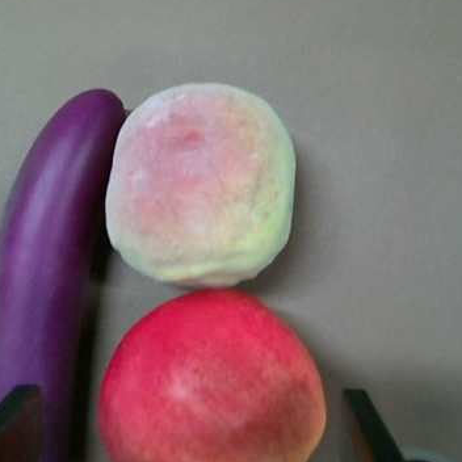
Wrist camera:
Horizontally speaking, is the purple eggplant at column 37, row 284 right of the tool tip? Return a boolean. False
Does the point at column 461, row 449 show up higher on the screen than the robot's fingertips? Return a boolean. False.
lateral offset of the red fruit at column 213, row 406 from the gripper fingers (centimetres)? Right: 0.6 cm.
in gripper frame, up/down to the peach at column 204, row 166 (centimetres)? Up: 7.5 cm.
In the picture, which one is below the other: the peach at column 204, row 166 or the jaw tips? The jaw tips.
